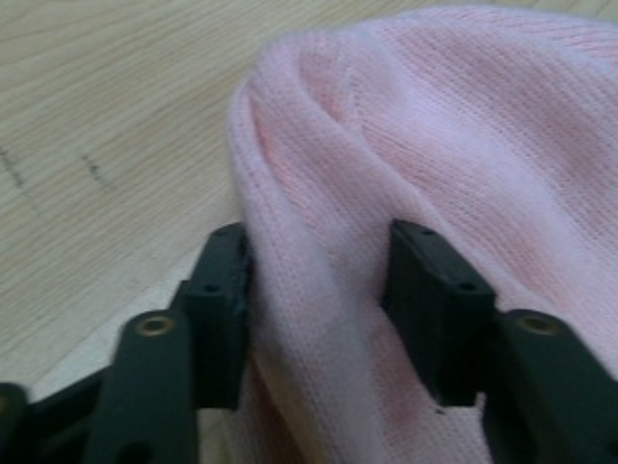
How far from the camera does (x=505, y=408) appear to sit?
0.071 meters

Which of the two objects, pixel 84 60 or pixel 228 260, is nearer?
pixel 228 260

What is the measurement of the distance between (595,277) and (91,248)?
15.1 centimetres

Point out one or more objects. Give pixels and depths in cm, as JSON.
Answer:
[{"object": "pink knit hat", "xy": [489, 157], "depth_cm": 13.3}]

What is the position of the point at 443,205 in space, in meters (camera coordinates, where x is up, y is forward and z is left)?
(0.007, 0.124, -0.038)

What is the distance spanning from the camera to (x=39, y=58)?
0.138 m

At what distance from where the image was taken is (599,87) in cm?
13.4

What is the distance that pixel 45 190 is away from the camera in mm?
127

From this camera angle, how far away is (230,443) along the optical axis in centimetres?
9.5

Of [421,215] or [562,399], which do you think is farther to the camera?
[421,215]

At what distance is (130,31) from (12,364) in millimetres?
116

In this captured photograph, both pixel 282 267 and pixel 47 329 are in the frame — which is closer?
pixel 282 267

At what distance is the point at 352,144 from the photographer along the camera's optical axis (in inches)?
4.35

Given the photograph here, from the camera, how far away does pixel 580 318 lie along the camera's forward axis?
0.120 meters

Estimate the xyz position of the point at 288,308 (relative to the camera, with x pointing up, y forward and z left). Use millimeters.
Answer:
(-17, 91, 5)

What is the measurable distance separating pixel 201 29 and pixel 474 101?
0.097 m

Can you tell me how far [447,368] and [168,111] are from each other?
4.52 inches

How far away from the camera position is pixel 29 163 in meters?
0.128
